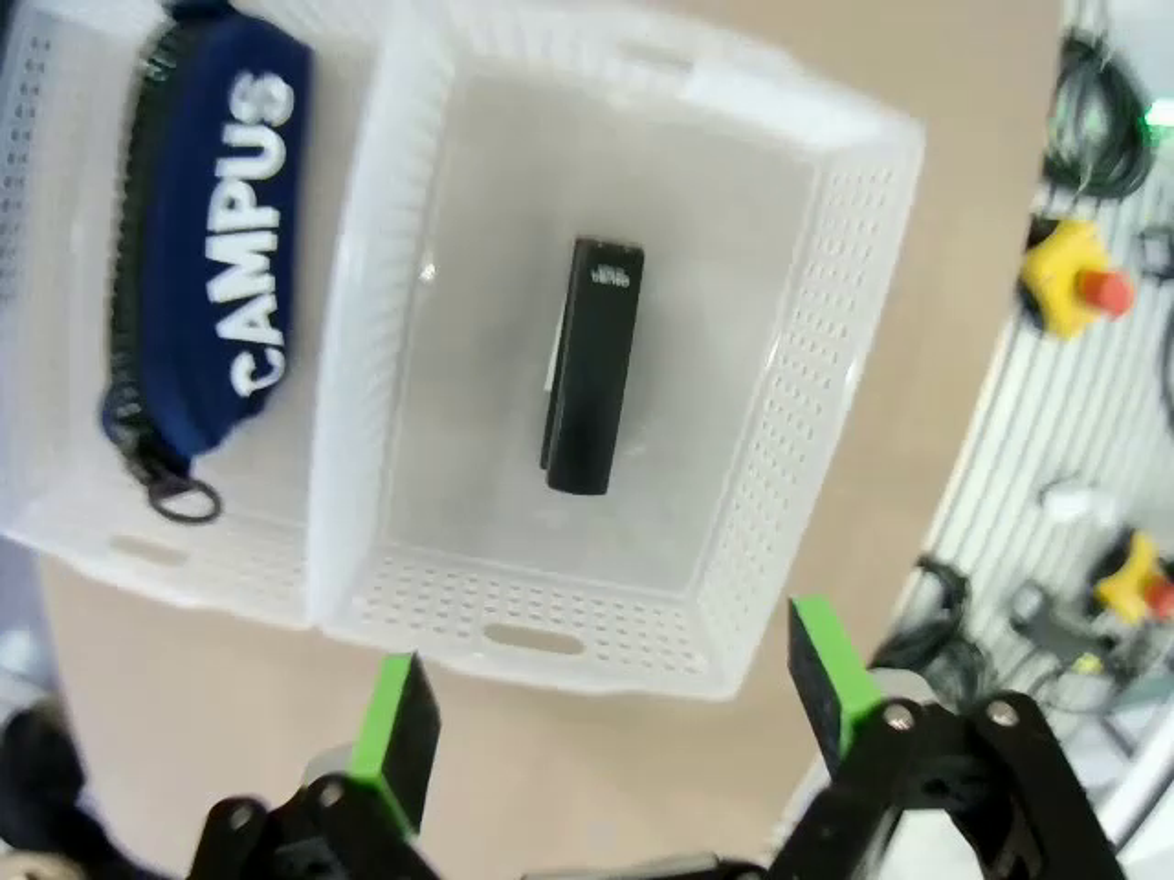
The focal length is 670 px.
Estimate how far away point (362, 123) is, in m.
0.282
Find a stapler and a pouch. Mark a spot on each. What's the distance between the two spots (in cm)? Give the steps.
Stapler: pixel (591, 367), depth ≈ 28.7 cm
Pouch: pixel (204, 241), depth ≈ 23.8 cm
Gap in the image plane ≈ 17.1 cm
Depth gap = 28.7 − 23.8 = 4.9 cm
Total distance = √(gap in the image plane² + depth gap²) = √(17.1² + 4.9²) = 17.8 cm
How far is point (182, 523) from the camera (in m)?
0.320
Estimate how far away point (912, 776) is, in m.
0.083
